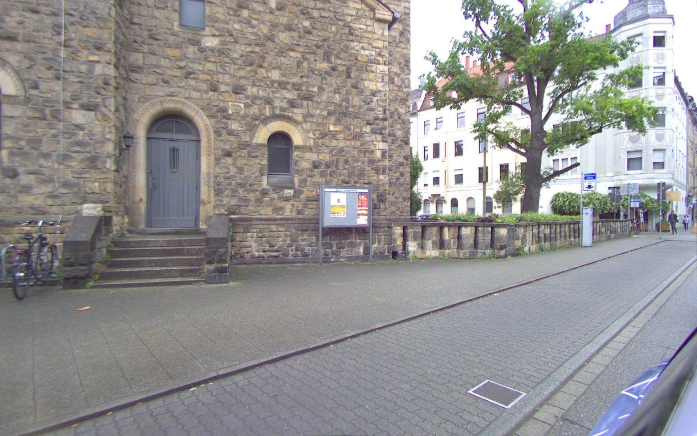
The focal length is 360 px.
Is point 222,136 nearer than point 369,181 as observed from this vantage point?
Yes

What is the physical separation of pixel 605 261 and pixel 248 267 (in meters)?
10.8

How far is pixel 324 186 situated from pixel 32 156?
603 centimetres

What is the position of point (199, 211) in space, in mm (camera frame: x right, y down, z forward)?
(-3547, -62, 8861)

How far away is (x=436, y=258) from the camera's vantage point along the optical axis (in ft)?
35.0

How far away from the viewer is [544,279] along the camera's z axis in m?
8.09

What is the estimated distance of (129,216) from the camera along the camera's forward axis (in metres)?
8.37

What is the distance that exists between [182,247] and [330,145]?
4527 mm

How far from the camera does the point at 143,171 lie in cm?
859

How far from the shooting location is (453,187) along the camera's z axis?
157 feet

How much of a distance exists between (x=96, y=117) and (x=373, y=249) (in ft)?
23.1

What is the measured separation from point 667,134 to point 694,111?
26419 millimetres

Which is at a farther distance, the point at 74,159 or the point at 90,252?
the point at 74,159

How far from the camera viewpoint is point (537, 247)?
43.2ft

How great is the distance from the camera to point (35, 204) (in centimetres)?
698

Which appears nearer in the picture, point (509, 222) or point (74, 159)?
point (74, 159)

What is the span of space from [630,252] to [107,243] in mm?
16924

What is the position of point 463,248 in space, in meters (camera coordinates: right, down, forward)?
(3.61, 1.00, 10.92)

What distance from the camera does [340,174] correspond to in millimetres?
9875

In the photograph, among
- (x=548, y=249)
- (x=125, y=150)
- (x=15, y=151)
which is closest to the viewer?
(x=15, y=151)

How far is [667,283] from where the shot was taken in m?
7.58

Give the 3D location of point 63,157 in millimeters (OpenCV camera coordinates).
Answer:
(-5517, -1074, 7099)

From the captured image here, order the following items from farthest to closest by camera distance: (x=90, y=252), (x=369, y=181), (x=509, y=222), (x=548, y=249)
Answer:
1. (x=548, y=249)
2. (x=509, y=222)
3. (x=369, y=181)
4. (x=90, y=252)
